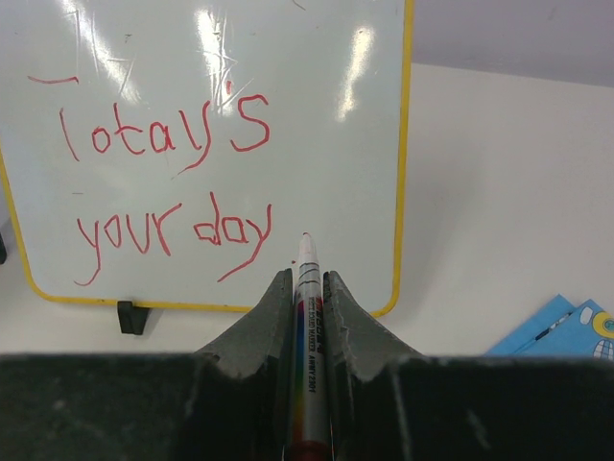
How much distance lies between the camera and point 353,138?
320 millimetres

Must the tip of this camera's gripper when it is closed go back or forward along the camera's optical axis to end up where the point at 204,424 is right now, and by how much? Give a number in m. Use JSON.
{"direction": "back", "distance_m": 0.107}

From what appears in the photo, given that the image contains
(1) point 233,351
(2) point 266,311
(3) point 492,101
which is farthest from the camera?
(3) point 492,101

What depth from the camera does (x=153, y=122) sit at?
0.34 meters

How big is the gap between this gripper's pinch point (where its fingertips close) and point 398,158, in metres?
0.20

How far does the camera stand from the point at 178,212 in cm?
35.6

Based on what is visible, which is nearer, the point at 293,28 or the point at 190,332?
the point at 293,28

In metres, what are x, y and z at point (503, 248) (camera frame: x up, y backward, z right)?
(-0.018, -0.425, 0.204)

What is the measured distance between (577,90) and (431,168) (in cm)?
26.8

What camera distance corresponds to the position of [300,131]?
0.32 metres

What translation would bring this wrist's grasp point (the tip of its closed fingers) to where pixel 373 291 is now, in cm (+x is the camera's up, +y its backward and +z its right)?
(-3.5, -20.7, 5.7)

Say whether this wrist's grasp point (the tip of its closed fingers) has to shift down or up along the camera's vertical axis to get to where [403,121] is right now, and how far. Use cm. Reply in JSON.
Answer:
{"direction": "up", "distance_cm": 9.9}

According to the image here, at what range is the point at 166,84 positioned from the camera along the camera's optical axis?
32.5cm

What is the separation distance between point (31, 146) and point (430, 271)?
0.38 metres

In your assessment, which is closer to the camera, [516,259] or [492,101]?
[516,259]

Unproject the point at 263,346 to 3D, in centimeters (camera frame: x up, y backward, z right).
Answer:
(-2.3, -8.1, -0.9)

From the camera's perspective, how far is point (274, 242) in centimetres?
35.3

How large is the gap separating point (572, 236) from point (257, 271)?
32.9cm

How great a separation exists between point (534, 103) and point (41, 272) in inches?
24.62

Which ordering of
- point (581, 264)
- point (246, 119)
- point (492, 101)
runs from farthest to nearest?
point (492, 101)
point (581, 264)
point (246, 119)

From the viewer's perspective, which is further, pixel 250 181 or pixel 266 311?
pixel 250 181

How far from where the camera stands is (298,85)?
1.026ft

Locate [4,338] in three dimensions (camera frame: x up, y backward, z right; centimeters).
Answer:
(-10.5, -40.3, -29.3)

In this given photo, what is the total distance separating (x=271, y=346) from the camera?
82mm

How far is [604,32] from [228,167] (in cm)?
54.7

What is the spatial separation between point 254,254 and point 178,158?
0.10 metres

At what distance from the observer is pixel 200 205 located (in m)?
0.35
